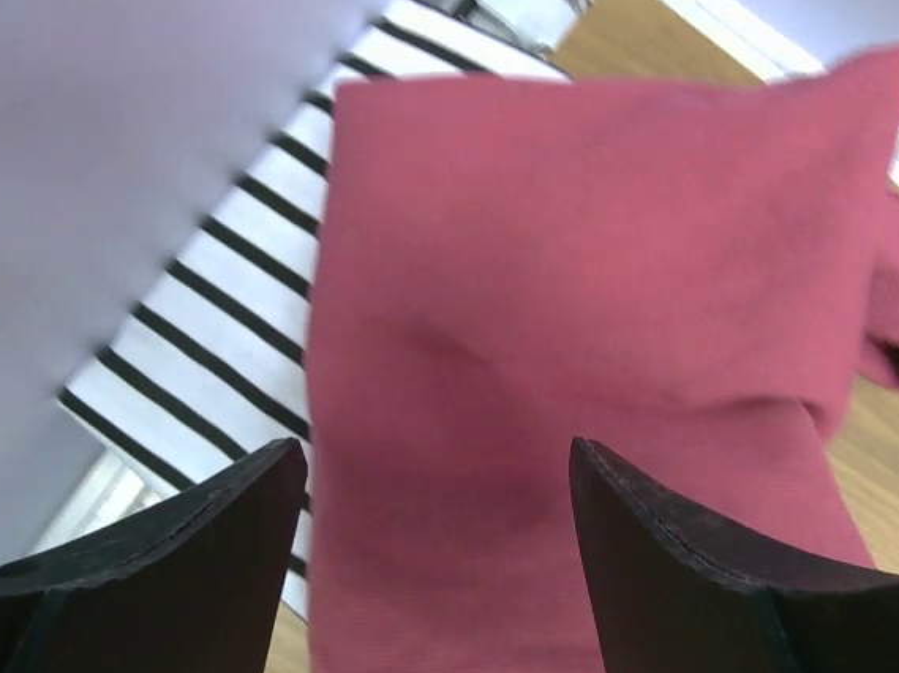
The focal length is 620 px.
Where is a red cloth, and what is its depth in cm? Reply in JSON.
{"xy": [661, 269], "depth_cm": 18.6}
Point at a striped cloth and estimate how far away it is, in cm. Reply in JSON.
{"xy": [196, 383], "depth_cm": 20.5}
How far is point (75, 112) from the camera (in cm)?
14.2
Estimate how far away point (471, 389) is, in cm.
18.8
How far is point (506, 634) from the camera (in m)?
0.180
